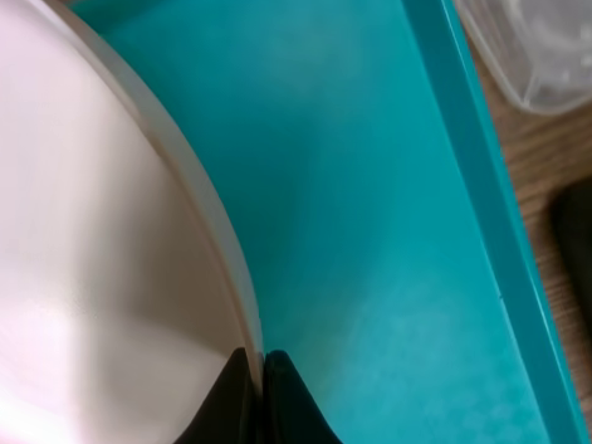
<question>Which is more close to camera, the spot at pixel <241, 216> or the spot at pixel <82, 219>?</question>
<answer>the spot at pixel <82, 219></answer>
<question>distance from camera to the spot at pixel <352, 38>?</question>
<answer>around 20.1 cm</answer>
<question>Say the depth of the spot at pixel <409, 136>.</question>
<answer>around 21.3 cm</answer>
